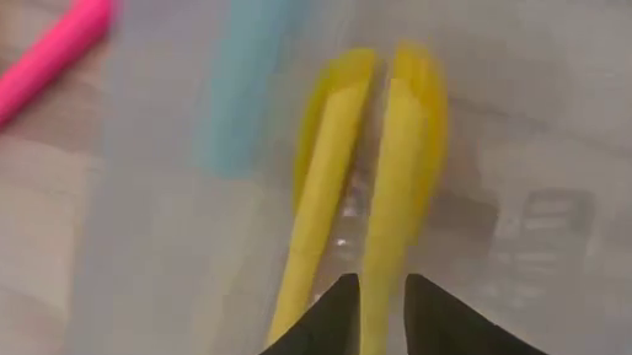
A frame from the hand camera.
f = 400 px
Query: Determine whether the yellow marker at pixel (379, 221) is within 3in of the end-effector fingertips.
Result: yes
